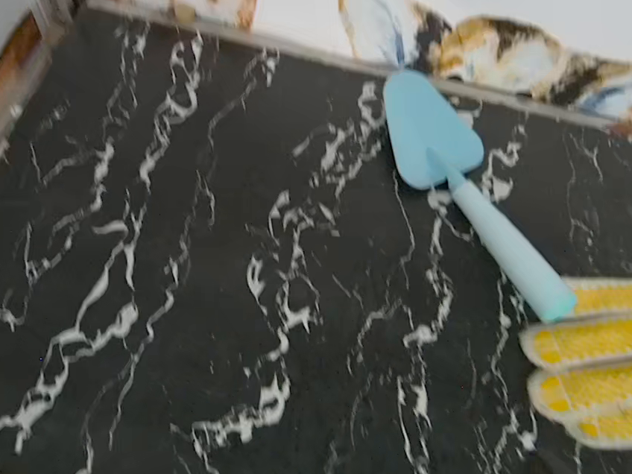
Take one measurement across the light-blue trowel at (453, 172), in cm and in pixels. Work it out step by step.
Real size ≈ 18.9 cm
Endpoints: (383, 90), (572, 311)
Apparent size = √((572 − 383)² + (311 − 90)²) = 291 px
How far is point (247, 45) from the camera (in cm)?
42.9
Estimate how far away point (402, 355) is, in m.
0.32
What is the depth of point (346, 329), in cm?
32.1
